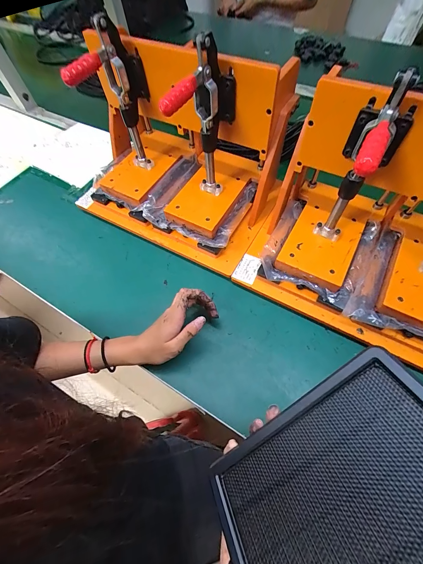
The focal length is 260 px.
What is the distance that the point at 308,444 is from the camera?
0.581 ft

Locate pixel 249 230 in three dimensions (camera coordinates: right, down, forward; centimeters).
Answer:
(7.3, -9.8, 49.0)

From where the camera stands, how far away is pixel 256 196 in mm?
455

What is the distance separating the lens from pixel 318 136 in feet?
1.119

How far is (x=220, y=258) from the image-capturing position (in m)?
0.467

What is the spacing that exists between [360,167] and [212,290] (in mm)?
289

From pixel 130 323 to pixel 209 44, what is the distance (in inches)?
17.00

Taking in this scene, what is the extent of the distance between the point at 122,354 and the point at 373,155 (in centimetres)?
37.2

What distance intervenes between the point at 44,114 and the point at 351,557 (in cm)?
108.3

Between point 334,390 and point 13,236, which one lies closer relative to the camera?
point 334,390

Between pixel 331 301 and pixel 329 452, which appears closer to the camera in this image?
pixel 329 452

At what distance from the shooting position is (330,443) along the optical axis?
0.562ft

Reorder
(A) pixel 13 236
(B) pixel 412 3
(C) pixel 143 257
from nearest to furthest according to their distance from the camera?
(C) pixel 143 257
(A) pixel 13 236
(B) pixel 412 3

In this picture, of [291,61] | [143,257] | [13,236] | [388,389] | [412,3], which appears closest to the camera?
[388,389]

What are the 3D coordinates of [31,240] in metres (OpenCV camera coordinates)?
(-0.390, -0.089, 0.557)

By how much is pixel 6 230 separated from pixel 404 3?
2183mm

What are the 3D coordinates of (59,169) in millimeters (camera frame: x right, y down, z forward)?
(-445, -330, 752)

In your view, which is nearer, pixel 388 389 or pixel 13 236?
pixel 388 389

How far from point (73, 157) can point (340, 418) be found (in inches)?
33.21

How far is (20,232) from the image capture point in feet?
1.858

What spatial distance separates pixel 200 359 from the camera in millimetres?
408

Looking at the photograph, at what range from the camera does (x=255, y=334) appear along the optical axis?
41.6 cm

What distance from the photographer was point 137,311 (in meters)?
0.497
